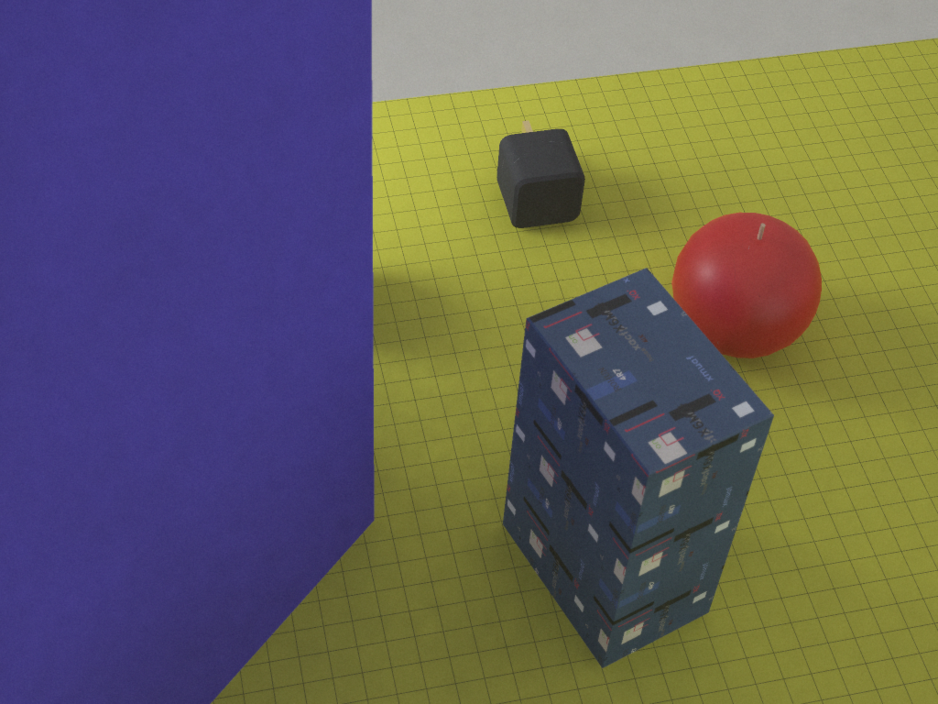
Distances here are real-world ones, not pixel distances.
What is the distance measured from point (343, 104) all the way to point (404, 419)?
30.4 centimetres

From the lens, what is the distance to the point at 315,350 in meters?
0.624

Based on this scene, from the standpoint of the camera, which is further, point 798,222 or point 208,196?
point 798,222

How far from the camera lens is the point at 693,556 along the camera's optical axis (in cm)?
69.2

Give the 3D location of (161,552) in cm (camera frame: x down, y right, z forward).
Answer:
(7.8, -12.0, 59.4)

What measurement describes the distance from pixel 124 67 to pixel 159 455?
0.173m

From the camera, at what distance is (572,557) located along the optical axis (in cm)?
71.2

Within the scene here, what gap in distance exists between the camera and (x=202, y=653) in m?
0.676

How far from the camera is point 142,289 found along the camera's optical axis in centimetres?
49.2

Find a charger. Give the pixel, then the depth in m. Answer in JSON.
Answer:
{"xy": [539, 177], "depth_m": 0.885}

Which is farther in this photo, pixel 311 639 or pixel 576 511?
pixel 311 639

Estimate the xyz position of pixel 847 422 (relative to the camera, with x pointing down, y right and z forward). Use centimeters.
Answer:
(3.8, 20.7, 83.4)

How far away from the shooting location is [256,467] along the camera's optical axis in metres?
0.630

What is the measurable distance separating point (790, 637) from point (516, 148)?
32.7cm

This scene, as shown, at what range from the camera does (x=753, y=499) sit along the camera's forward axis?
799mm

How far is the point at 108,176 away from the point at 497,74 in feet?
6.370

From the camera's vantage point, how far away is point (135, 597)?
59.4 centimetres

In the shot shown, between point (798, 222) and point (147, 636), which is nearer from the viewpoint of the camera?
point (147, 636)
